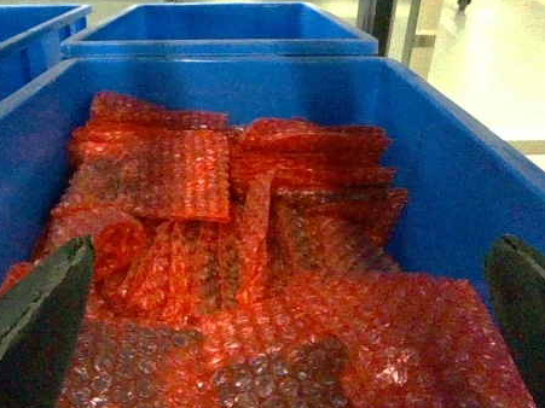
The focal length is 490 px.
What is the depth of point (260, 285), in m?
0.289
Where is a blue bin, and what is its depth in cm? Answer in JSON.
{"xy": [290, 28], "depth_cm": 95.8}
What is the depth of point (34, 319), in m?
0.075
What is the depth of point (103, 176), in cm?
40.4
